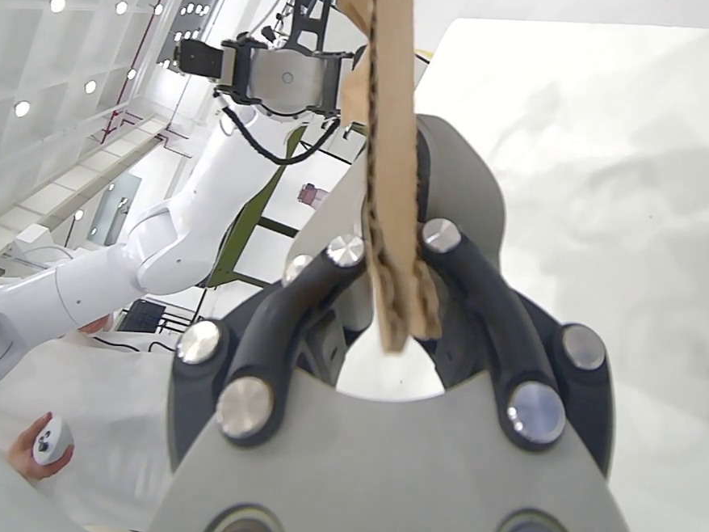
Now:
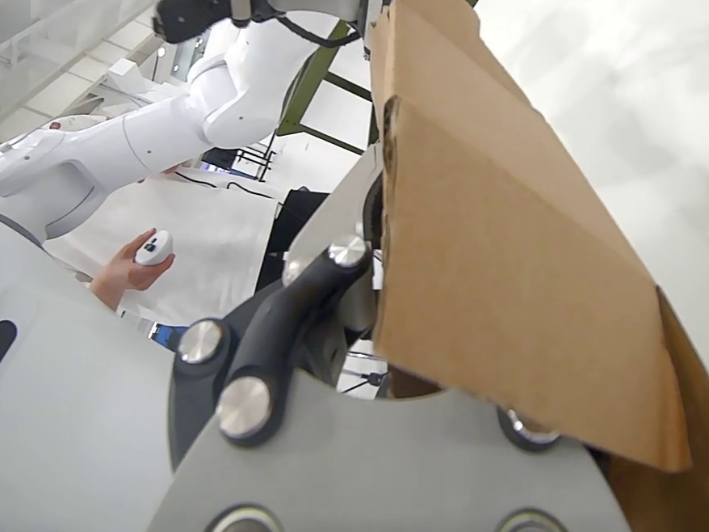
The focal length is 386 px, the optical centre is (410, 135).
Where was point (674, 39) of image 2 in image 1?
[520, 152]
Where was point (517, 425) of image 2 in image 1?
on the gripper
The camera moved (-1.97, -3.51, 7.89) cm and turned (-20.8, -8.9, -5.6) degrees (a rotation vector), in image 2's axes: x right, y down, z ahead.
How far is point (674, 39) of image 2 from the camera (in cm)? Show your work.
In image 1: (520, 152)
Lens distortion: too large to triangulate
Depth by eye ≈ 27.5 cm
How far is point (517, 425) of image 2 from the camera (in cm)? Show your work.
In image 1: it moves with the camera, so can't triangulate
Depth by eye ≈ 5.3 cm
